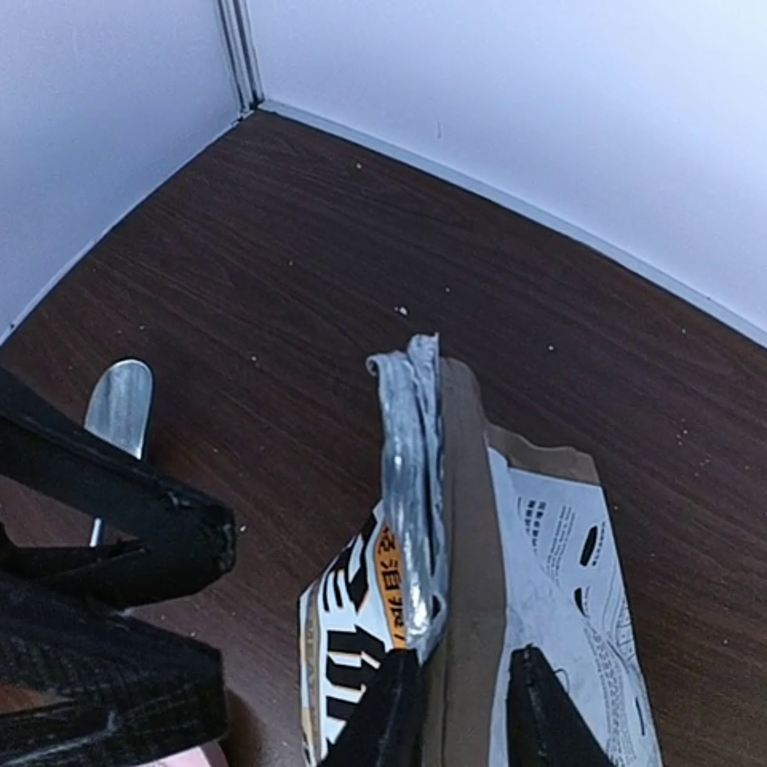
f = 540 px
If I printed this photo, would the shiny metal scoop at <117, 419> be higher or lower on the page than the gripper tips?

Higher.

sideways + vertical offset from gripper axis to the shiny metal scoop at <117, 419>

Left 27.0 centimetres, down 8.9 centimetres.

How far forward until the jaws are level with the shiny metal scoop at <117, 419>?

Roughly 26.3 centimetres.

